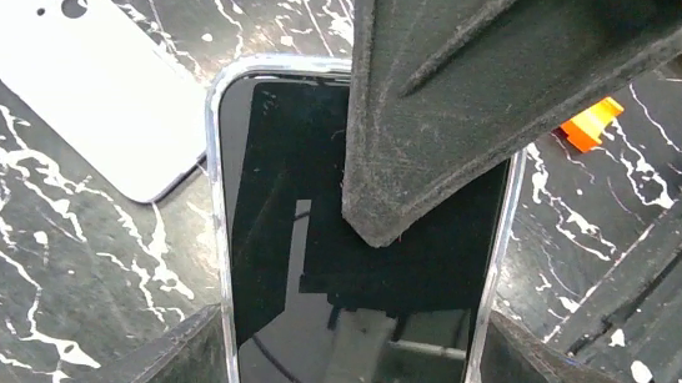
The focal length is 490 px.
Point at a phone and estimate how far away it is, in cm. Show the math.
Position in the image: (50, 34)
Edges: (45, 120), (135, 25)
Apparent size = sqrt((135 - 45)^2 + (120 - 25)^2) = 131 px
True size: about 7.8 cm
Depth = focal length * true size / apparent size = 490 * 7.8 / 131 = 29.2 cm
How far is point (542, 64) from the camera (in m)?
0.090
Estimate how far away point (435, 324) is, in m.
0.137
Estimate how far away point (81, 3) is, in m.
0.292
